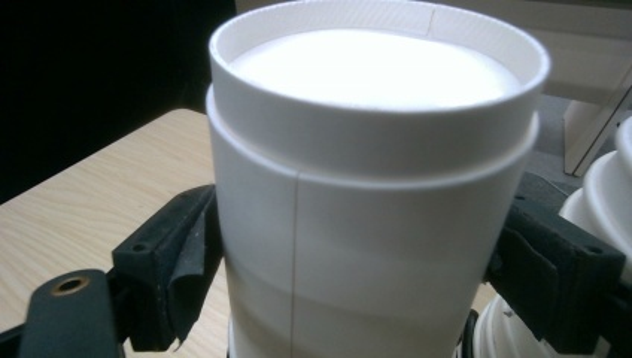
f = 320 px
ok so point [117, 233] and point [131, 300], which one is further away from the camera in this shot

I'd go with point [117, 233].

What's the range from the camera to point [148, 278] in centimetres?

Roughly 6.3 cm.

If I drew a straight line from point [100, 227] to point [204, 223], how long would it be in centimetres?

It's about 37.0 cm.

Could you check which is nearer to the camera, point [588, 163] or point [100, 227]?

The closer one is point [100, 227].

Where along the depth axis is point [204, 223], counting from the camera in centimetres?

Its depth is about 8.0 cm.

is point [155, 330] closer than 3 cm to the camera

no

